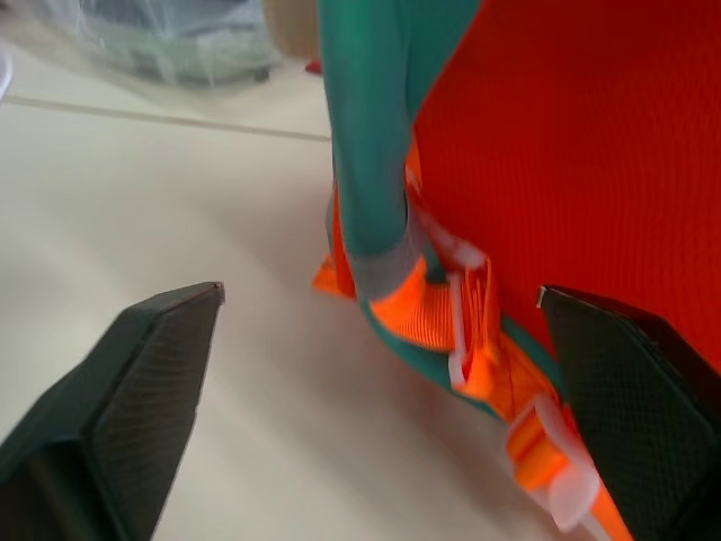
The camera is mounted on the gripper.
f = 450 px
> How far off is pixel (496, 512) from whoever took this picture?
17.2 centimeters
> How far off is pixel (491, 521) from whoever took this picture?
17.1 centimeters
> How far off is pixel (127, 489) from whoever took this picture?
6.1 centimeters
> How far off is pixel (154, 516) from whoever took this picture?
6.8 centimeters
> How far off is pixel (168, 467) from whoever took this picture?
7.3 centimeters
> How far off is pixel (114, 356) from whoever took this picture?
6.4 centimeters
